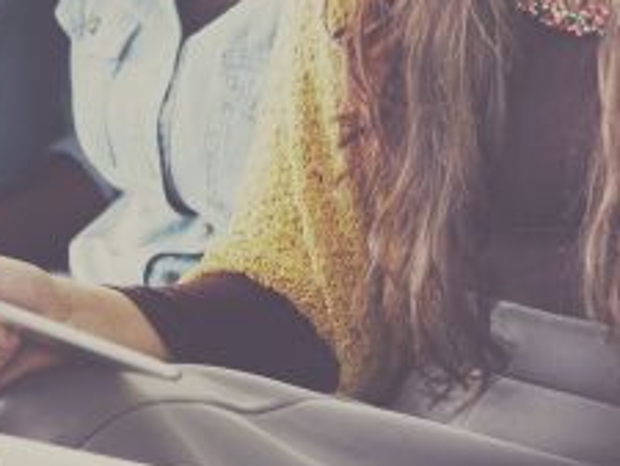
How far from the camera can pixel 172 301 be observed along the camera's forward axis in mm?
1412

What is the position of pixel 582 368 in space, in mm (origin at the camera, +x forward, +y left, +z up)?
(1322, -172, -85)

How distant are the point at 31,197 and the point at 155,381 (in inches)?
26.5

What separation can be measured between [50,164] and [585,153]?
0.67 m

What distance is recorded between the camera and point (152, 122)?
5.50 feet

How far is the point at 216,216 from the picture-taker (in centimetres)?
164

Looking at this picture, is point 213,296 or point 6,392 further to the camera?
point 213,296

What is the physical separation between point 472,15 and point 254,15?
29cm

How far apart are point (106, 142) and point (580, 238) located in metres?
0.54

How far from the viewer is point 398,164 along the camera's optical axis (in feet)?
4.60

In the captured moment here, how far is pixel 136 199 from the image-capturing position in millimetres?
1744

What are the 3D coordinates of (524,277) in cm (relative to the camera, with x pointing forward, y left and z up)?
(137, -14, -3)

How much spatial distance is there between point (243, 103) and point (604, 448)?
45 cm

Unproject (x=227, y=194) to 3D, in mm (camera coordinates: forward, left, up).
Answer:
(1628, 63, 30)

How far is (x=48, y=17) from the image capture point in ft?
6.00

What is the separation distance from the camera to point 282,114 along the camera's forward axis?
146 cm

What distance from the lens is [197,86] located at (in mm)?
1641

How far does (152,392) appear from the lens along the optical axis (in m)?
1.19

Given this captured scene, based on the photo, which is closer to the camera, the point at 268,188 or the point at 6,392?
the point at 6,392

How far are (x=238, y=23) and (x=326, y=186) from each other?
231mm
